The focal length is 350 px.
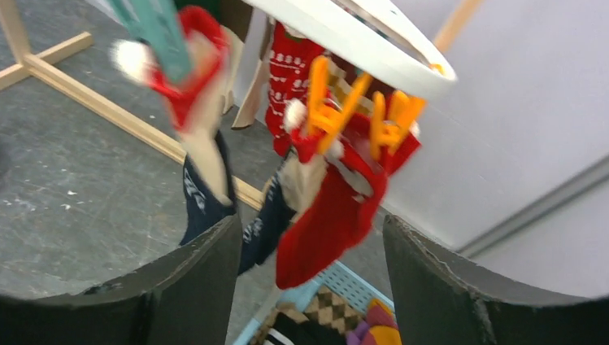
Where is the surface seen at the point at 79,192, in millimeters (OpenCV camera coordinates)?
(-354, 32, 561)

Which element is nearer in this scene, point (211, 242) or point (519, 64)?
point (211, 242)

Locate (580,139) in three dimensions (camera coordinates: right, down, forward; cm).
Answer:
(40.1, -4.8, 49.4)

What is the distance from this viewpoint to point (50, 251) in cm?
49.9

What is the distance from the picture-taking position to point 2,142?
1.872 ft

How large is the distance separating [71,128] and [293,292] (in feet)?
1.55

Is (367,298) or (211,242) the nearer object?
(211,242)

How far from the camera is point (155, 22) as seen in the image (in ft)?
0.52

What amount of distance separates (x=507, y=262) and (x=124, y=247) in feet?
2.03

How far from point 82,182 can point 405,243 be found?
0.60 m

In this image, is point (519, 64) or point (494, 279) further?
point (519, 64)

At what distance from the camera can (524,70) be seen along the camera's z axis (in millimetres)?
482

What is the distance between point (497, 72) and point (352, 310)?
0.42 meters

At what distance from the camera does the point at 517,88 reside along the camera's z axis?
499mm

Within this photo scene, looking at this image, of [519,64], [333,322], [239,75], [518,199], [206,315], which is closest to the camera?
[206,315]

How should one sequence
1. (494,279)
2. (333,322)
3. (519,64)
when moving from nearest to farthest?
(494,279) → (519,64) → (333,322)

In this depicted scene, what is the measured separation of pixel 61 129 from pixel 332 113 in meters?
0.60

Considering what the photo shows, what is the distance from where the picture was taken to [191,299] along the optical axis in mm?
89

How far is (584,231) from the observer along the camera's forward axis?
465 mm

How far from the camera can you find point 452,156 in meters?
0.62

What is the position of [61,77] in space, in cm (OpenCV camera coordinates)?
(-42.3, -16.5, 62.7)

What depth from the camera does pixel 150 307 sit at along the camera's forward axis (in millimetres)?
67

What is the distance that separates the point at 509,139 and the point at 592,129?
10.5 centimetres
